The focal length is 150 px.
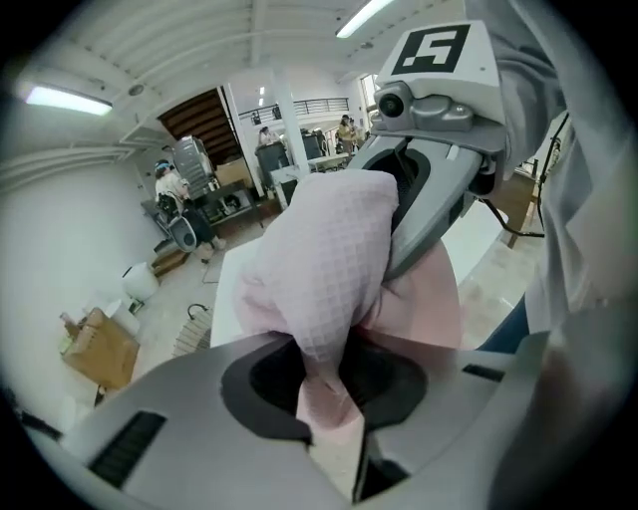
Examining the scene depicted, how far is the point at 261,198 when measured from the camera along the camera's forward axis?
2821mm

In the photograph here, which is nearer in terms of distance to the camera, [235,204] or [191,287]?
[191,287]

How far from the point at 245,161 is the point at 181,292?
2428 millimetres

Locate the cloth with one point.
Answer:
(329, 259)

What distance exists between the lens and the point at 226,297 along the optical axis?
51.5cm

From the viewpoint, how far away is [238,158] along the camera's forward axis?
2.854 m

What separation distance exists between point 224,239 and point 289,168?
170.8cm

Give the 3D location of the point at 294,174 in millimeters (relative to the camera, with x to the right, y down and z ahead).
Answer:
(-401, -1286, 2235)

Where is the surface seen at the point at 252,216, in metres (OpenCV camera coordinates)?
(-1.307, -0.748, 2.759)

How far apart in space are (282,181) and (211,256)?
163.2 cm

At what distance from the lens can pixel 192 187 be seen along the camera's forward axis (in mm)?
2218

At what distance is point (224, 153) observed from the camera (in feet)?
10.373

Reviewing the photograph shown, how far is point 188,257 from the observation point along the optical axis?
2.301 metres

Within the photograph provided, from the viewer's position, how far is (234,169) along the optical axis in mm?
2227

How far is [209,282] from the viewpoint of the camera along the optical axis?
1.563m

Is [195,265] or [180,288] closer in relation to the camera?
[180,288]

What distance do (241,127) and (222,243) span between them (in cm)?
215.3

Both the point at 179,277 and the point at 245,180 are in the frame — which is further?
the point at 245,180
